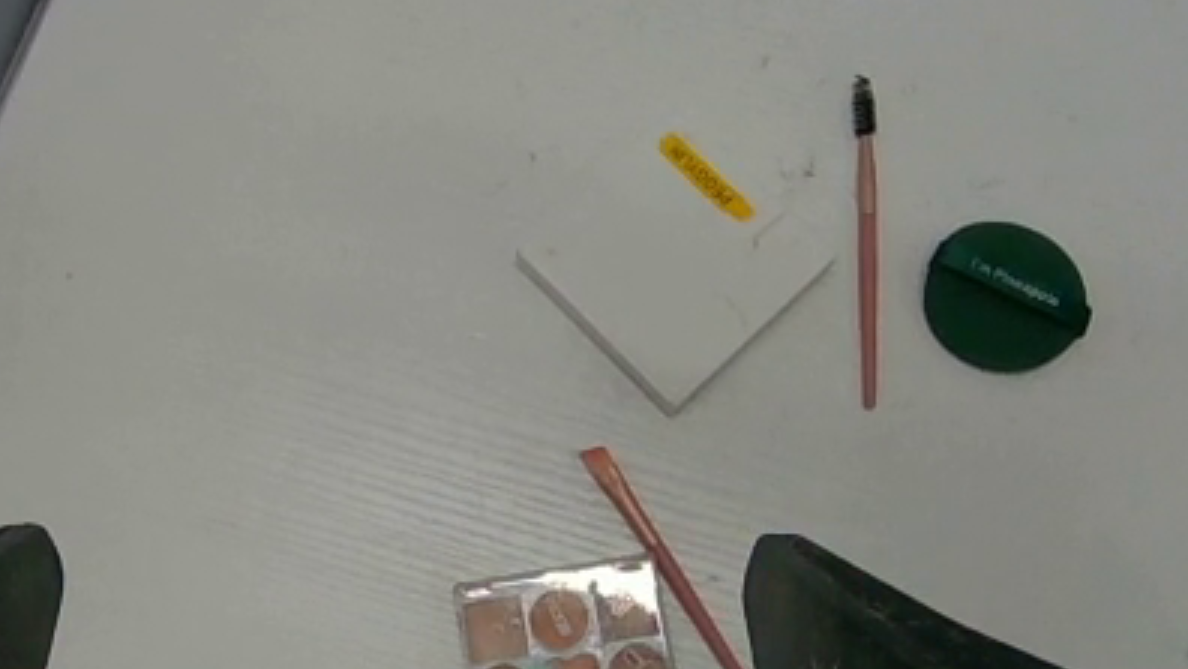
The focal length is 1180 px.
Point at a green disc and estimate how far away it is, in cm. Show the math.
Pixel: (1006, 304)
Edges: (925, 297), (1084, 297)
Span in pixels = 1084 - 925 = 159 px
Physical span ≈ 5.0 cm
Depth = focal length · physical span / span in pixels = 1180 · 5.0 / 159 = 37.1 cm
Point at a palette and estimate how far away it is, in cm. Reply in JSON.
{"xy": [565, 643], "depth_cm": 36.9}
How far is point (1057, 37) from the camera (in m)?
0.408
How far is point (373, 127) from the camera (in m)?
0.421
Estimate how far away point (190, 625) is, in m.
0.384
